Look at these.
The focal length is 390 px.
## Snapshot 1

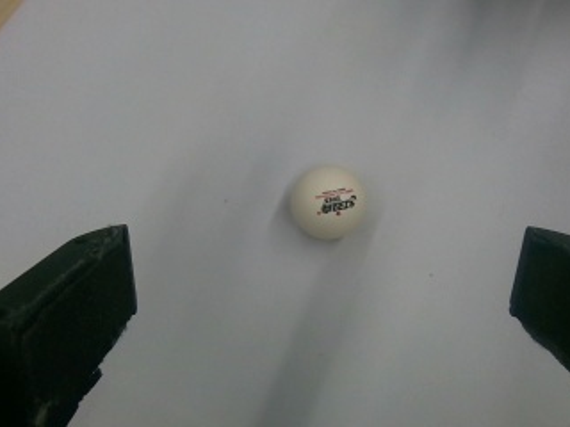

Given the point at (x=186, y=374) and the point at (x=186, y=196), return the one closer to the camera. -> point at (x=186, y=374)
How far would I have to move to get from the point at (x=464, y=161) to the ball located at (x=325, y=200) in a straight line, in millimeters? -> 102
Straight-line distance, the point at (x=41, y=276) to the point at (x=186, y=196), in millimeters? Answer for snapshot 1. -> 183
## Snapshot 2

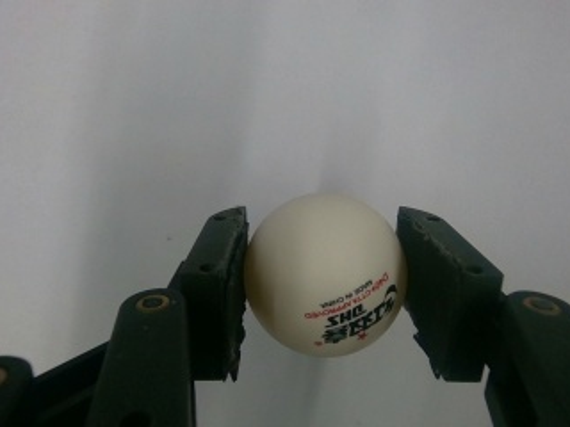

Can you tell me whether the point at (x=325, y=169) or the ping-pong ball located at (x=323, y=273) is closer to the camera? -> ping-pong ball located at (x=323, y=273)
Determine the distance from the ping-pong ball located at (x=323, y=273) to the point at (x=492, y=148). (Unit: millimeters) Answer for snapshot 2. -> 115
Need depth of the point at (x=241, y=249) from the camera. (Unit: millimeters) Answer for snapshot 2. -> 91
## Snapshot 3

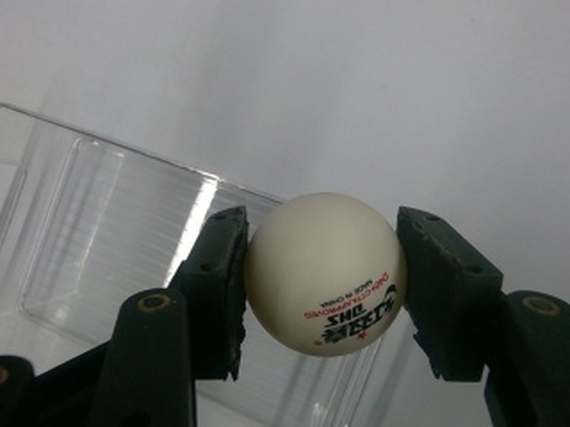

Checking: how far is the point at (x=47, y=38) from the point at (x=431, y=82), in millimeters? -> 305
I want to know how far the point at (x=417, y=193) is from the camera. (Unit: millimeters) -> 268
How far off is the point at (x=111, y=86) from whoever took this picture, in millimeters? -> 306
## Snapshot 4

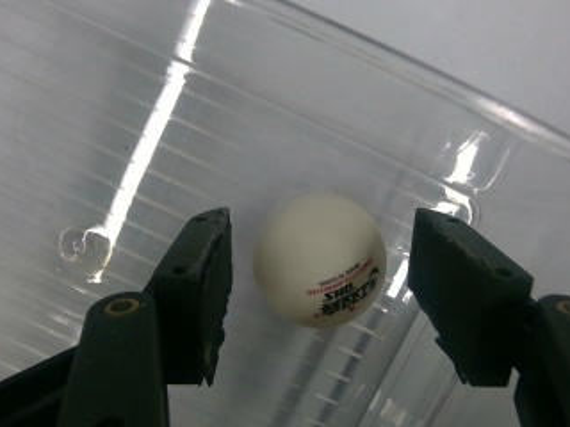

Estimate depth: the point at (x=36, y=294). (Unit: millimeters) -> 156
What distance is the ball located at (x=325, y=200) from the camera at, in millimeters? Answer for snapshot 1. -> 192
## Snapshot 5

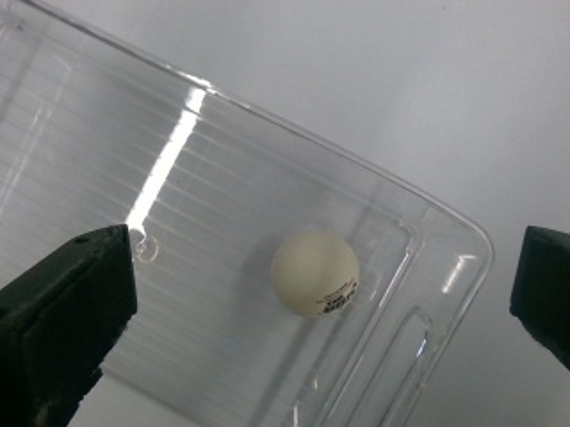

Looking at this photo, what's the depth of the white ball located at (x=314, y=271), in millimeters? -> 197
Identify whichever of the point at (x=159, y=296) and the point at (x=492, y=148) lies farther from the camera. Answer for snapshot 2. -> point at (x=492, y=148)
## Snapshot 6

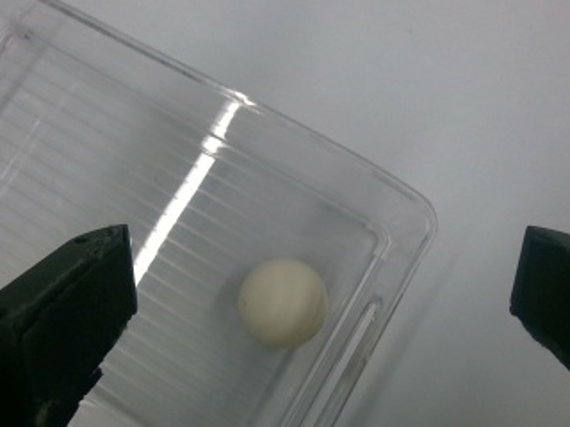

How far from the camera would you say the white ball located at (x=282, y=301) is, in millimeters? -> 198
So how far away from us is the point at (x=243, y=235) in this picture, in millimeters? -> 211
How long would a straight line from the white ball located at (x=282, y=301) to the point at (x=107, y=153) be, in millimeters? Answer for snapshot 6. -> 130
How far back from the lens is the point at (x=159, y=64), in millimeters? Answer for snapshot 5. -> 209
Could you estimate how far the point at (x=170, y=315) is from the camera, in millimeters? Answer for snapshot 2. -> 64
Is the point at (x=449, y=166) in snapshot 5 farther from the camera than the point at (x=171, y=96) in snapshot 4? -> yes
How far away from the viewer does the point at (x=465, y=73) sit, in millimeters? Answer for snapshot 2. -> 153
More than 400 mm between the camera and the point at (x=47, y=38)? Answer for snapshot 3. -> no
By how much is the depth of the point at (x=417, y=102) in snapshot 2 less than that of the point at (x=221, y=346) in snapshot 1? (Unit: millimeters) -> 58
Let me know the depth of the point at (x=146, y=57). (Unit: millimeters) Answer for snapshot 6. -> 229
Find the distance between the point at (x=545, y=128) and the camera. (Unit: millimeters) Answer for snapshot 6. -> 207
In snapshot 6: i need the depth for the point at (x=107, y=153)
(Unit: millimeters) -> 222
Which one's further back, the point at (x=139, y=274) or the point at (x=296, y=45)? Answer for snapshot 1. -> point at (x=296, y=45)
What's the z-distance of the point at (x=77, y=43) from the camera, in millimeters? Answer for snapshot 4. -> 143
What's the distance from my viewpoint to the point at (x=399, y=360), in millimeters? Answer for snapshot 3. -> 270
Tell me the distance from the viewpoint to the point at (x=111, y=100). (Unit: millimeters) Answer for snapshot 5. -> 210
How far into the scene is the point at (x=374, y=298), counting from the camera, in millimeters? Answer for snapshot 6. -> 205
